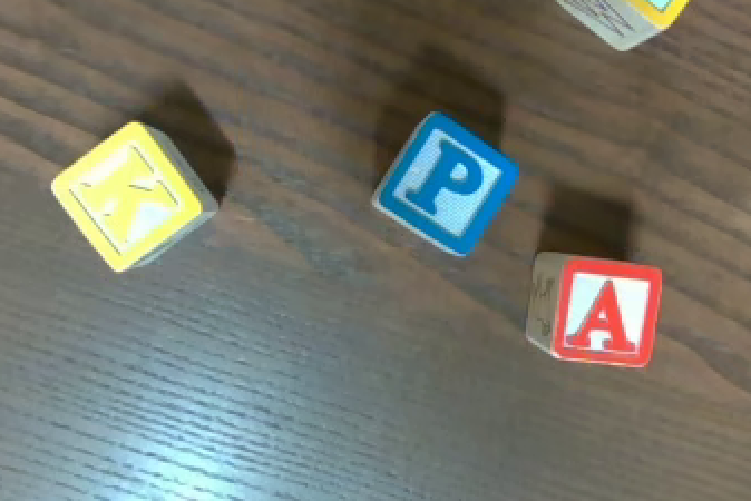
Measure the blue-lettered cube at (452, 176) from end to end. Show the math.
True size ≈ 3.1 cm
Edges: (415, 233), (478, 138)
Size in pixels = √((478 - 415)² + (233 - 138)²) = 114 px
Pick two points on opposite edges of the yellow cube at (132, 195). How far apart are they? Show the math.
True size ≈ 3.2 cm
Edges: (97, 148), (170, 246)
Size in pixels = √((170 - 97)² + (246 - 148)²) = 122 px
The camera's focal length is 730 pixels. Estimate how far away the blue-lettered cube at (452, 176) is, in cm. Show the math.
Depth = focal length × true size / size in pixels = 730 × 3.1 / 114 = 19.9 cm
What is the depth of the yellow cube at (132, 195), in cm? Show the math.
Depth = focal length × true size / size in pixels = 730 × 3.2 / 122 = 19.1 cm
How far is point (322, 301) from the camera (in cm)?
23.0
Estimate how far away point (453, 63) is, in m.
0.225
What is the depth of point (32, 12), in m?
0.215
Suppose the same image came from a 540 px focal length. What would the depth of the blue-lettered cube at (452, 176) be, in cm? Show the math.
Depth = focal length × true size / size in pixels = 540 × 3.1 / 114 = 14.7 cm
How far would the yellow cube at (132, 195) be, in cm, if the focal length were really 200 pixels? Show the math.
Depth = focal length × true size / size in pixels = 200 × 3.2 / 122 = 5.2 cm
